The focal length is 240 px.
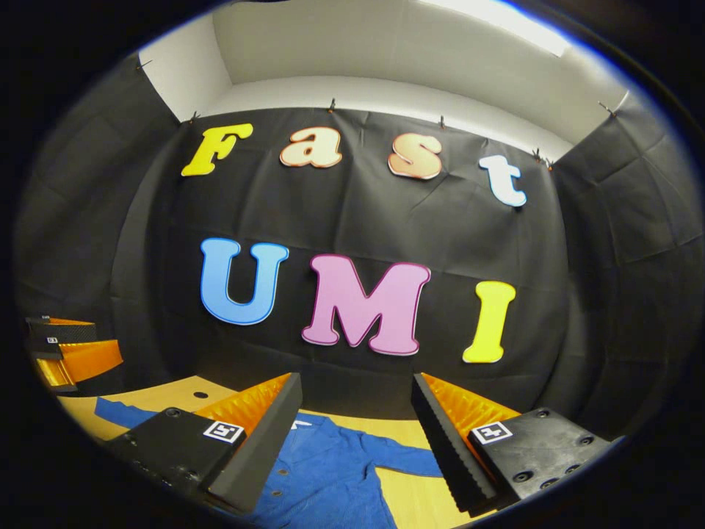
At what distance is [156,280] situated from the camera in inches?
28.87

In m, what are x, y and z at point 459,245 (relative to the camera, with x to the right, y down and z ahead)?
(0.354, -0.075, 0.720)

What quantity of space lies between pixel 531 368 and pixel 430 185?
89.6 centimetres

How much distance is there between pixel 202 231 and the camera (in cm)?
75.8

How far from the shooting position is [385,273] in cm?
71.2

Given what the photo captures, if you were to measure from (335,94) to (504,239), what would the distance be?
1317 millimetres

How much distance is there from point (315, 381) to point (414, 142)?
111.0 centimetres

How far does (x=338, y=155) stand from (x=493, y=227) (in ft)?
2.15

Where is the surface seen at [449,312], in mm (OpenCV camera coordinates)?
(304, 170, 680)

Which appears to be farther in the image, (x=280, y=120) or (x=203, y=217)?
(x=280, y=120)

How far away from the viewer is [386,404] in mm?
661

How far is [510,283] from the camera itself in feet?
2.26

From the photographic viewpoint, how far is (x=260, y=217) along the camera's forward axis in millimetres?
768

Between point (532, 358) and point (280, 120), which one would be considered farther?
point (280, 120)

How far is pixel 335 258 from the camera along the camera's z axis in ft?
2.39

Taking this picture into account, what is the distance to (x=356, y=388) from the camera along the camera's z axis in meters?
0.67

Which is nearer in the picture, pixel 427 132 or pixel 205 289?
pixel 205 289

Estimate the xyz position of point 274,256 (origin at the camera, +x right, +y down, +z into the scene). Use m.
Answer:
(-0.257, -0.030, 0.741)

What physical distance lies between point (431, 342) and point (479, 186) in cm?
67.3

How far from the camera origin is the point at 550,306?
661 millimetres

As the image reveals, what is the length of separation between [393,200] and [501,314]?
0.58 m
